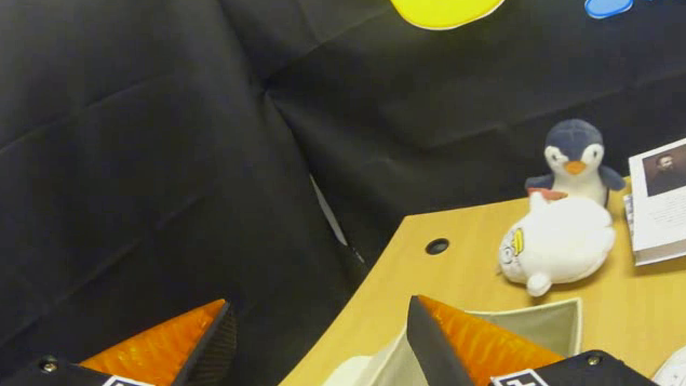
pixel column 317, row 109 depth (from camera) = 1000 mm
pixel of the black booth wall cloth = column 51, row 120
camera range to pixel column 385, row 168 = 998 mm
